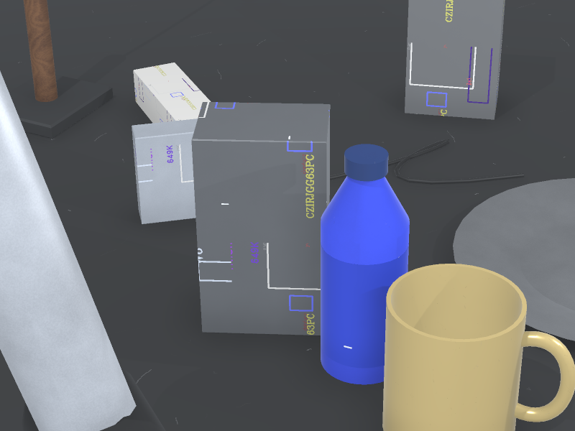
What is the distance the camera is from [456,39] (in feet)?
4.202

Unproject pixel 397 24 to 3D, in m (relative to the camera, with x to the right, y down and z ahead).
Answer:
(0.131, -0.226, 1.541)

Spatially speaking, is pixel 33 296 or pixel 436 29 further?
pixel 436 29

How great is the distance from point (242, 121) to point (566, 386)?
0.970 feet

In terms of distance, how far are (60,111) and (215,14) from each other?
33.0cm

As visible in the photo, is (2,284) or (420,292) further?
(420,292)

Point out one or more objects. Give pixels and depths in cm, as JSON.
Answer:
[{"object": "bottle", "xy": [360, 266], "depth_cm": 89.3}, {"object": "box", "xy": [164, 170], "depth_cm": 112.3}]

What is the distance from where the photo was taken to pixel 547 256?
108.5 cm

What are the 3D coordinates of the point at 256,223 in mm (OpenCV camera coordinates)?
(-23, 6, 950)

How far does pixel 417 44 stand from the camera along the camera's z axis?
4.238 feet

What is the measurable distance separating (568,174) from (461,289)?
36.2 cm

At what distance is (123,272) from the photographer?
1.078 m

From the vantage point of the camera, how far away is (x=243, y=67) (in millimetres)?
1439

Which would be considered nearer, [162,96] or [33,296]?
[33,296]

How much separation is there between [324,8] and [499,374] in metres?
0.839

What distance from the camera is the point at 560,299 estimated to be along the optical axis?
102.8cm

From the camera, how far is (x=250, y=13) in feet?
5.180

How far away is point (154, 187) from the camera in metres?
1.129
